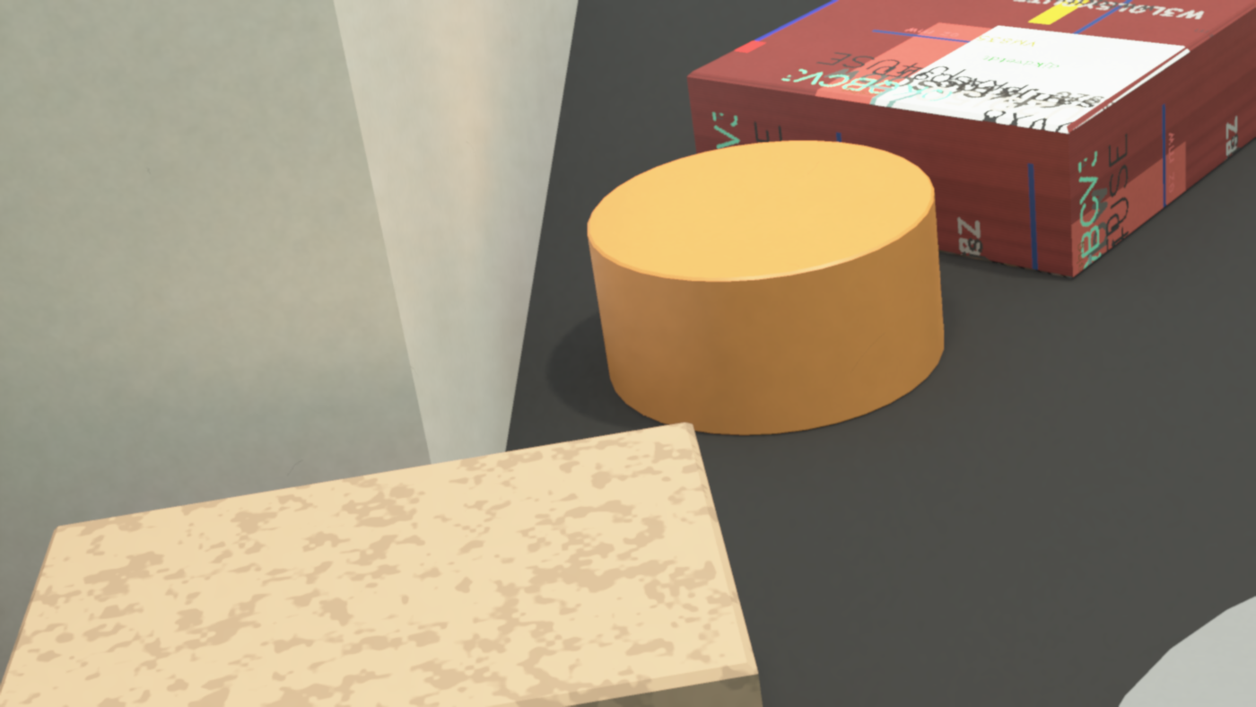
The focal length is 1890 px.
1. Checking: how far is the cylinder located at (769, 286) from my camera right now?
26.7 cm.
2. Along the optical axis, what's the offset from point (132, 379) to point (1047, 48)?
11.2 cm.
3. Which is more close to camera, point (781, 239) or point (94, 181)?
Point (94, 181).
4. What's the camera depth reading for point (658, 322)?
27.6 cm.
